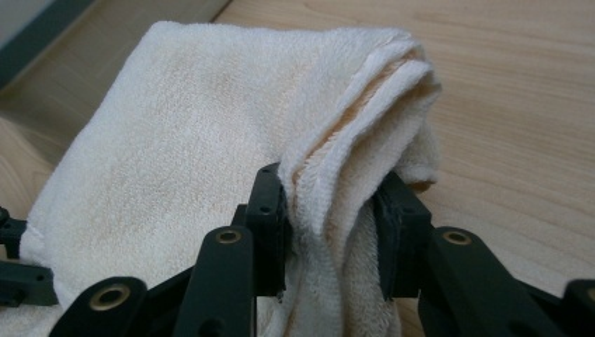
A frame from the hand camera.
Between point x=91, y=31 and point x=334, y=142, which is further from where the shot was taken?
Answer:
point x=91, y=31
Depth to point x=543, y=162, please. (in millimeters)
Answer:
roughly 127 mm
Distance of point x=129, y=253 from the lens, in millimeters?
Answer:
roughly 101 mm
